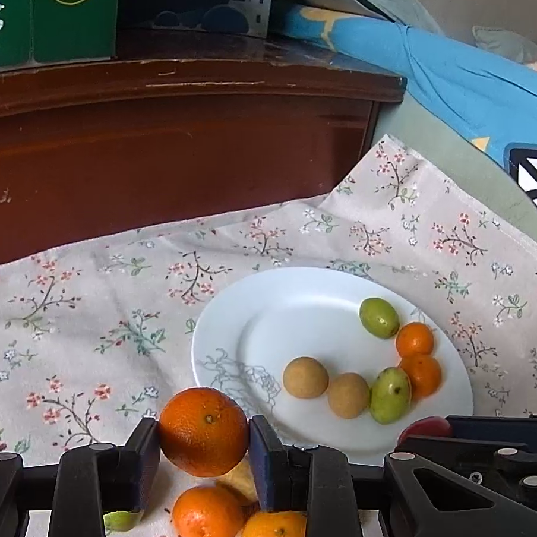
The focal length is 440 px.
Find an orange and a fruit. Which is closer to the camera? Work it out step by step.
Orange: pixel (422, 370), depth ≈ 27.6 cm
Fruit: pixel (204, 431), depth ≈ 14.2 cm
Comparison: 14.2 < 27.6
Answer: fruit
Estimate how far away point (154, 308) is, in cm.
33.8
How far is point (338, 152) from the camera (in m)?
0.439
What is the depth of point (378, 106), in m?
0.438
